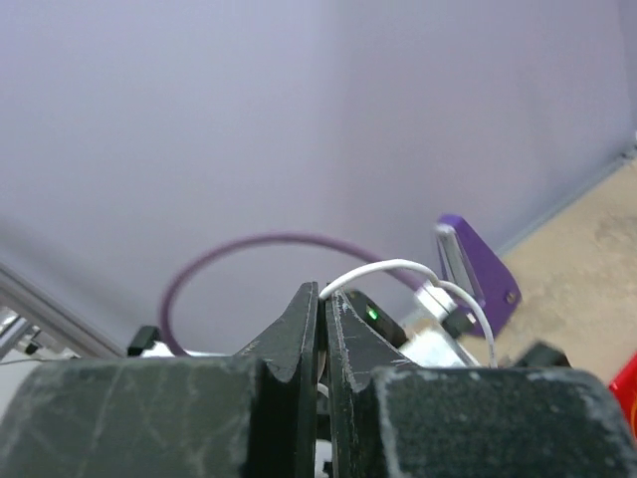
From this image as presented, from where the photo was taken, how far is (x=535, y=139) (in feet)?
2.410

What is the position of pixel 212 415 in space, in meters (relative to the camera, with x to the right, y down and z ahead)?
(-0.009, 0.014, 0.031)

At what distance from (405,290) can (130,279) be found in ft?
1.637

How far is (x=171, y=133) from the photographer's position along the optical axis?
0.556 metres

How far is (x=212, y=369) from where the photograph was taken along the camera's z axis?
0.033m

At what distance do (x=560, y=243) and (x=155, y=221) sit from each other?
2.245 feet

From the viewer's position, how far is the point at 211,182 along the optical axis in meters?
0.599

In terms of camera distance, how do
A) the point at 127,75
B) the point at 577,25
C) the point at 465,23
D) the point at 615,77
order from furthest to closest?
the point at 615,77 > the point at 577,25 > the point at 465,23 > the point at 127,75

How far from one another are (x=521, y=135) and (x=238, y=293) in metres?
0.591

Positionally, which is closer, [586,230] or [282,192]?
[282,192]

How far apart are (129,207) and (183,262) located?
0.387ft

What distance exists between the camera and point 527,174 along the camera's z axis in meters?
0.762

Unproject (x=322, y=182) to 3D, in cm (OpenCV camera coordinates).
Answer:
(-0.6, -10.3, 64.9)

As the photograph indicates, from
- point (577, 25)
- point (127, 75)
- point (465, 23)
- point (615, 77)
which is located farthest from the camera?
point (615, 77)

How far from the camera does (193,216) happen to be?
611 mm

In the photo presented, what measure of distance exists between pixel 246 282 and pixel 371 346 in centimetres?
61.8

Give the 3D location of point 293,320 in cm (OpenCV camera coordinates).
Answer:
(-0.9, 2.0, 10.3)

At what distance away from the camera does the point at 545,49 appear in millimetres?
665

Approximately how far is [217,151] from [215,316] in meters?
0.289

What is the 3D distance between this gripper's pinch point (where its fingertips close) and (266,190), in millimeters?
499

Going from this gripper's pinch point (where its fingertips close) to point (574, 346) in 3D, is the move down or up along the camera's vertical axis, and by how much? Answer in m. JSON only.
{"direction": "down", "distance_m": 0.125}

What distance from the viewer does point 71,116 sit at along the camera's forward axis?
0.512 m

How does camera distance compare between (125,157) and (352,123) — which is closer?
(125,157)

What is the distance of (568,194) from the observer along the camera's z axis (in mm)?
802

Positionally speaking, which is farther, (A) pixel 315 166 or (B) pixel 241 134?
(A) pixel 315 166

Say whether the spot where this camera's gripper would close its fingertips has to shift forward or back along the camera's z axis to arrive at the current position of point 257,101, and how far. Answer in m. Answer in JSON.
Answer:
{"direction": "forward", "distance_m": 0.422}

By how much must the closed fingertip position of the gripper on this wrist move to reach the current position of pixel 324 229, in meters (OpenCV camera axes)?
(-0.001, -0.045, 0.534)
